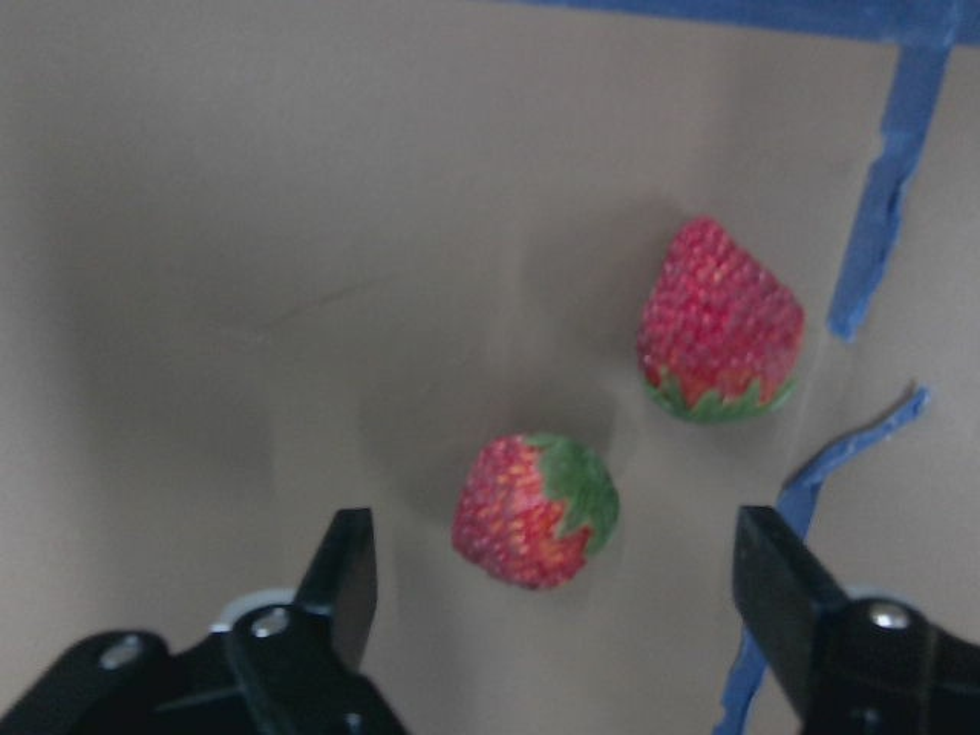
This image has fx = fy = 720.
1. What is the depth value of the red strawberry at pixel (539, 504)?
13.8 centimeters.
2. what in-plane offset gets the end effector aligned with the red strawberry at pixel (539, 504) in the wrist cam view
0.4 centimeters to the left, 1.6 centimeters up.
